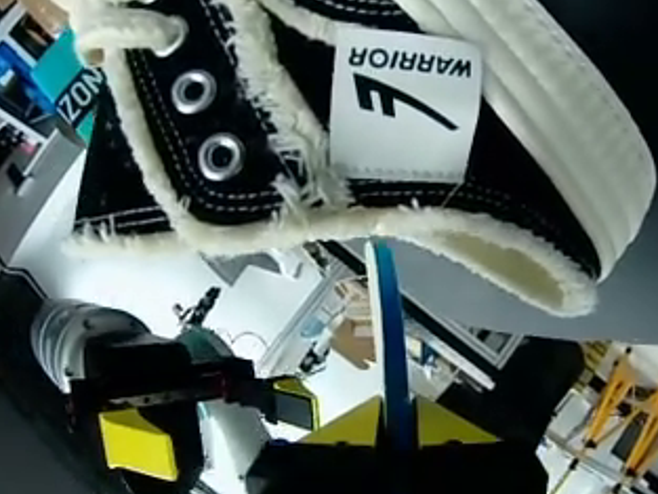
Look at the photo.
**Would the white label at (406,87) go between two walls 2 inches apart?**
Yes

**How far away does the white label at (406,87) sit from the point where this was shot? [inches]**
3.9

